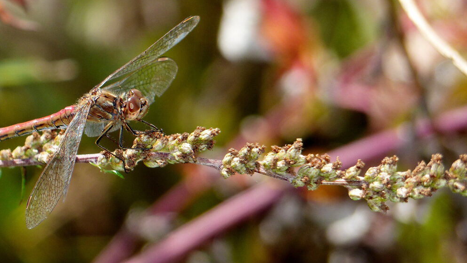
Query: In this picture, how far from the camera is the dragonfly? Reply in plain English.
Result: In camera coordinates, the dragonfly has a depth of 137 mm.
